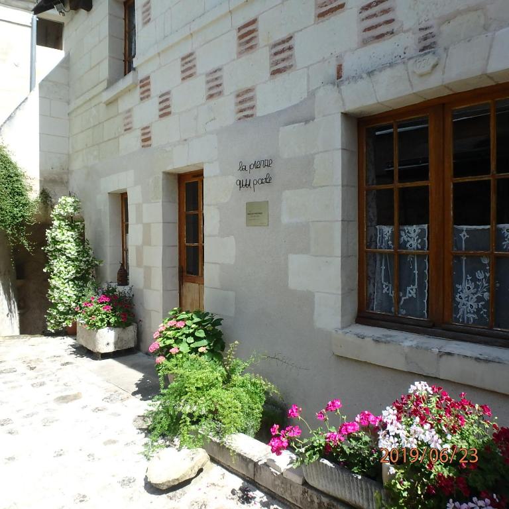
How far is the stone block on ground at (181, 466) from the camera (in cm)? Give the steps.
Edge pixels: (145, 480), (206, 452)
Physical span: about 41.9 cm
Apparent span = sqrt((206 - 145)^2 + (480 - 452)^2) = 67 px
Focal length: about 430 px
Depth = focal length * physical span / apparent span = 430 * 41.9 / 67 = 268.9 cm
